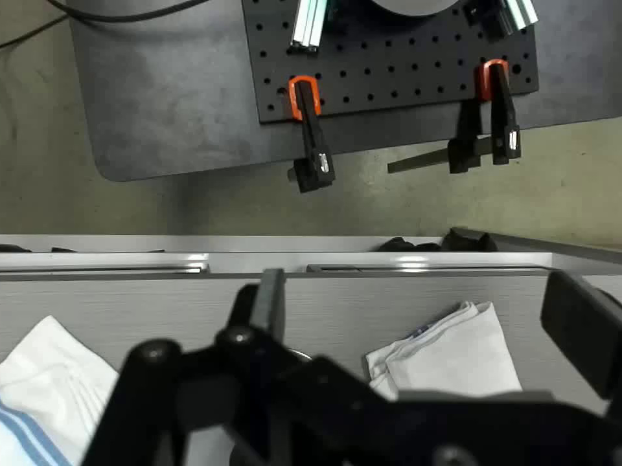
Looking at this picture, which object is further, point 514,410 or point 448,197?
point 448,197

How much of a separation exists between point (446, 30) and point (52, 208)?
4.263ft

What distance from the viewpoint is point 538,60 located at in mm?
557

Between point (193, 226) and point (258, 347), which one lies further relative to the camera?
point (193, 226)

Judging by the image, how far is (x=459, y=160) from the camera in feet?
1.94

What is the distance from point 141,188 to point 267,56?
1076 millimetres

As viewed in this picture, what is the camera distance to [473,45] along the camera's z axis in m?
0.53

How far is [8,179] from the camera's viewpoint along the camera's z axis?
1409 mm

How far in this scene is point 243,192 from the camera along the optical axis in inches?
59.32

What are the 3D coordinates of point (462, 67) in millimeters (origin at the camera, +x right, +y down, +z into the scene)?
(169, -185, 528)

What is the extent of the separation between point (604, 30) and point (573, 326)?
57.6 cm

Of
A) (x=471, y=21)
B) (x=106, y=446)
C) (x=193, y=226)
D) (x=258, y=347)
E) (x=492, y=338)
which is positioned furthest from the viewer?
(x=193, y=226)

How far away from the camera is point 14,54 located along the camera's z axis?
1384mm

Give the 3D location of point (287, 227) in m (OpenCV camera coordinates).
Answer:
(-0.076, -0.018, 1.531)

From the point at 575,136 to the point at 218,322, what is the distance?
1567mm

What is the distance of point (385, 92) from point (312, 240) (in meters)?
0.99

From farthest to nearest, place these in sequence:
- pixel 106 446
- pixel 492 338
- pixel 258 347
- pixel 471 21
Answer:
pixel 492 338 → pixel 471 21 → pixel 258 347 → pixel 106 446

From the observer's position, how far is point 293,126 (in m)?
0.52

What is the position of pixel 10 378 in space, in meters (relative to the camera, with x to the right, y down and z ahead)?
(-0.322, 0.157, 0.517)

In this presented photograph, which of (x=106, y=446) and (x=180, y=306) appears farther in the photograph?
(x=180, y=306)

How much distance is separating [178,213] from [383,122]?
1071mm

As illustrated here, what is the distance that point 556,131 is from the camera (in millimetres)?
1631

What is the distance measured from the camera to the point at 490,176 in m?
1.61
